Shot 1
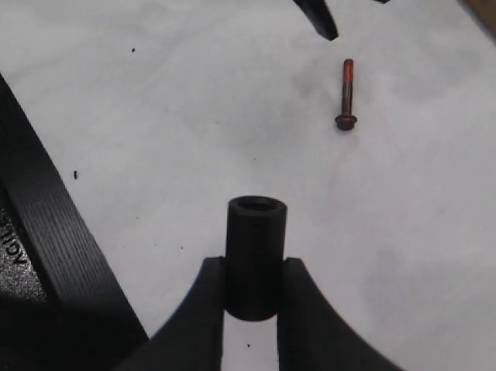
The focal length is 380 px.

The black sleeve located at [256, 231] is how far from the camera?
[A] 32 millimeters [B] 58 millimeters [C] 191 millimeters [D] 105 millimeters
D

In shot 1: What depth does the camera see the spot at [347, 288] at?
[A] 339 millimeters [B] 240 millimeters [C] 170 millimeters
A

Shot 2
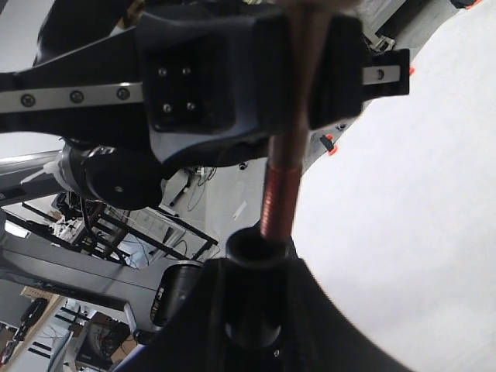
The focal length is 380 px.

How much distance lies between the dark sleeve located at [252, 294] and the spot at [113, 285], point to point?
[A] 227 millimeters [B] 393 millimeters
B

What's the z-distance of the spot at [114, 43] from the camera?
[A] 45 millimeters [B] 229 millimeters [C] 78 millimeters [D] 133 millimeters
D

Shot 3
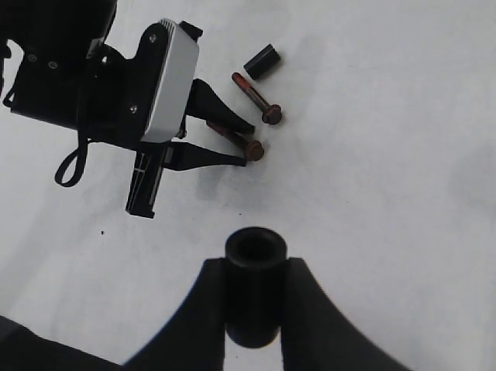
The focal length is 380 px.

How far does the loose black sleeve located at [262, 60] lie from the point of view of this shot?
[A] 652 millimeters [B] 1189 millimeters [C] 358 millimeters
C

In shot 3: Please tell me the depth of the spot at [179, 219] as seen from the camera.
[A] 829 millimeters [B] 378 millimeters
B

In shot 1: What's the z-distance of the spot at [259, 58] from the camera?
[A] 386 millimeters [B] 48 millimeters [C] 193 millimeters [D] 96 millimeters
A

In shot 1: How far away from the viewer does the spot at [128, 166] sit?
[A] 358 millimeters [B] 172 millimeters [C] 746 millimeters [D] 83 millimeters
A

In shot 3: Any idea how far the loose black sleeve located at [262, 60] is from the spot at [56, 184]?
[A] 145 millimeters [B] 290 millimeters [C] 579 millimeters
B

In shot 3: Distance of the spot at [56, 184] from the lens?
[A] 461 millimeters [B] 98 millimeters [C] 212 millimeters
A

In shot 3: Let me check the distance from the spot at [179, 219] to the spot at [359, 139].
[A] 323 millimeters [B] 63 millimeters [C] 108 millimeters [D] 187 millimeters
D

